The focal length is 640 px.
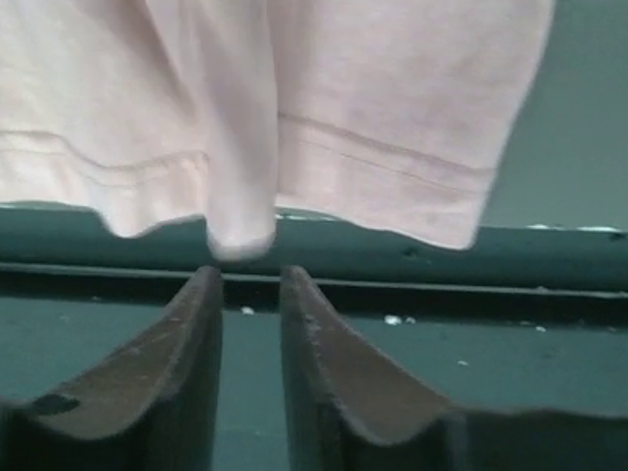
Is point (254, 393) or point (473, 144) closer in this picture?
point (473, 144)

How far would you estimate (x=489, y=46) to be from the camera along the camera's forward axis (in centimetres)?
17.1

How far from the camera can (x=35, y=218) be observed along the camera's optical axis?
237 millimetres

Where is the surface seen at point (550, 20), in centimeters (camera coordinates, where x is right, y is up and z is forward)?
(6.4, 5.9, 17.5)

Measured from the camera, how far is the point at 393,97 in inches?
7.08

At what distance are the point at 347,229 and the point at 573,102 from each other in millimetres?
86

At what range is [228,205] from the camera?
177mm

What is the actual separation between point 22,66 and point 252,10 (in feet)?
0.254

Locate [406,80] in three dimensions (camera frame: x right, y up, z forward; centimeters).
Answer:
(2.5, 4.3, 17.8)

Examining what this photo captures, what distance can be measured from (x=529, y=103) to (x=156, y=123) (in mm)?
108

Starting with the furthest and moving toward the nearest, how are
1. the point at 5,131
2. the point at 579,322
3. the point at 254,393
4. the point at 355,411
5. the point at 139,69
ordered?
the point at 254,393, the point at 579,322, the point at 5,131, the point at 139,69, the point at 355,411

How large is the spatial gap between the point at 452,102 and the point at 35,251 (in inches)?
6.68

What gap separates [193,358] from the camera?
0.092 metres

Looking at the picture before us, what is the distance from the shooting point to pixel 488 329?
238mm

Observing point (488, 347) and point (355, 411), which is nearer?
point (355, 411)

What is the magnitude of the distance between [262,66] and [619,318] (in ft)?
0.528

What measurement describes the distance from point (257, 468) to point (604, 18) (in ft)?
0.715

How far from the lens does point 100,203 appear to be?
0.188 metres

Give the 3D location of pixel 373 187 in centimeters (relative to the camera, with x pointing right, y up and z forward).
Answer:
(1.7, 1.5, 19.2)

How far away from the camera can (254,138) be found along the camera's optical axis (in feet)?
0.553

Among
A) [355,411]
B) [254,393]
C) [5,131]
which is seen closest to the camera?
[355,411]

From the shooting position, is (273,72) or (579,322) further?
(579,322)

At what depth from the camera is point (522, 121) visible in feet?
0.631
